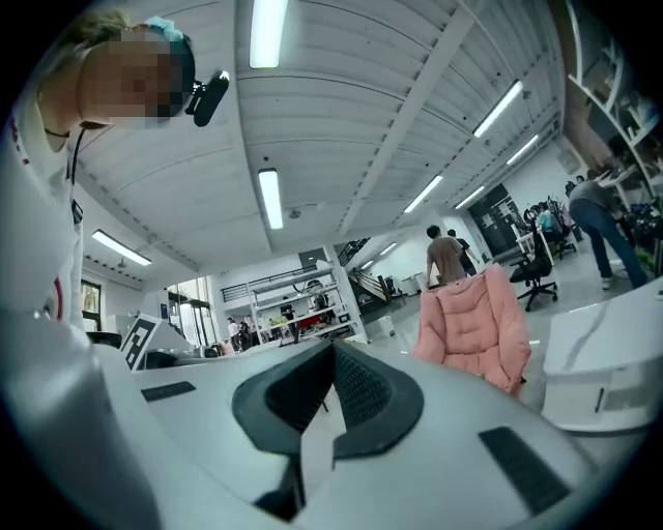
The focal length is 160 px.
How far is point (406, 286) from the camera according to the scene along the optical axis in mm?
4535

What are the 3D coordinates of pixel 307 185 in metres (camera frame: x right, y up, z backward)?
(-0.418, 1.258, -2.311)

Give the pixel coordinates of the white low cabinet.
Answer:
[612,356]

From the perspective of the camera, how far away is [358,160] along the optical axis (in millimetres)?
2128

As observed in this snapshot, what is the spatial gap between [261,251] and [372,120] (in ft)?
10.856

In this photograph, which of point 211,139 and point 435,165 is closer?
point 211,139

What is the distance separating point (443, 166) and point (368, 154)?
1.952 m

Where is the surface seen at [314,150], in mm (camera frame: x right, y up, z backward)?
(-249, 1486, -1765)

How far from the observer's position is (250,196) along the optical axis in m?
1.972

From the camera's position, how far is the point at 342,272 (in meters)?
3.805

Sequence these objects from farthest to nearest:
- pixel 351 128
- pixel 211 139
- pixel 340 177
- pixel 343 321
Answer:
pixel 343 321
pixel 340 177
pixel 351 128
pixel 211 139

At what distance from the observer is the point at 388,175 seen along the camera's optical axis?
2.591m

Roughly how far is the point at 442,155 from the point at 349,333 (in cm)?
429.2

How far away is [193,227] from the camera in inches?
81.81

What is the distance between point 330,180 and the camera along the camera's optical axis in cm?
235.8

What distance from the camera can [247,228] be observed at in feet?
8.709

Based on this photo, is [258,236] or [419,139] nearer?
[419,139]

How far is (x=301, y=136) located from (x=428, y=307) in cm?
216.2
